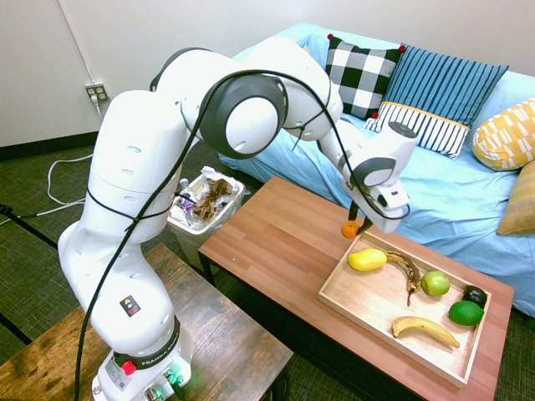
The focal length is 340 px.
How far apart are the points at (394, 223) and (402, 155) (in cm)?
18.4
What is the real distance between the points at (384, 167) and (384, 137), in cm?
6.7
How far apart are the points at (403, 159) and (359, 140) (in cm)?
11.0
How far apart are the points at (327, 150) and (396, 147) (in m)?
0.151
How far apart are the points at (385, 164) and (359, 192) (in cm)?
20.0
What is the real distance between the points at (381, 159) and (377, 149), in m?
0.022
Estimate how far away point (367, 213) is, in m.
0.910
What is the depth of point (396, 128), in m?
0.731
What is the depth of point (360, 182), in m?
0.732
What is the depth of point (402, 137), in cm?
72.0
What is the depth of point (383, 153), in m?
0.720
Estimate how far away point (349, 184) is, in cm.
93.8
